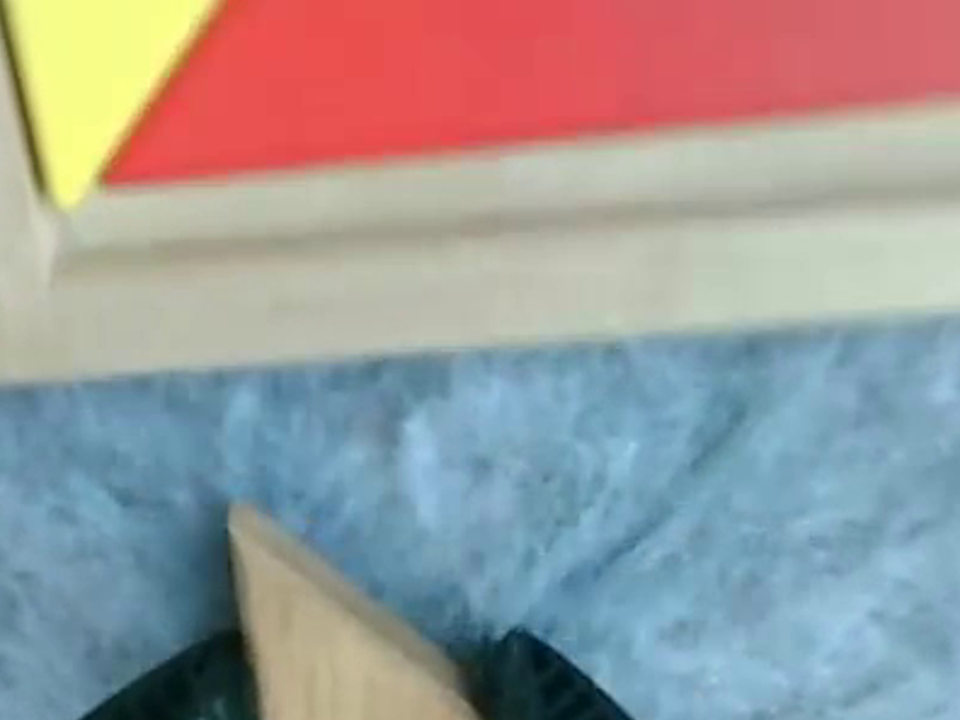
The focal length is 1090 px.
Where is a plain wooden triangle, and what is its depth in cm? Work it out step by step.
Pixel: (367, 709)
Endpoints: (260, 695), (455, 668)
Span in pixels = √((455 - 260)² + (695 - 668)²) = 197 px
Physical span ≈ 2.0 cm
Distance = focal length · physical span / span in pixels = 1090 · 2.0 / 197 = 11.1 cm
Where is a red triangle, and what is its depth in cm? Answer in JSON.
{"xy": [410, 18], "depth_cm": 7.9}
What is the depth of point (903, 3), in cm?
7.7
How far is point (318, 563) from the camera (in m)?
0.109
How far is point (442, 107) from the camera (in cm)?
8.1
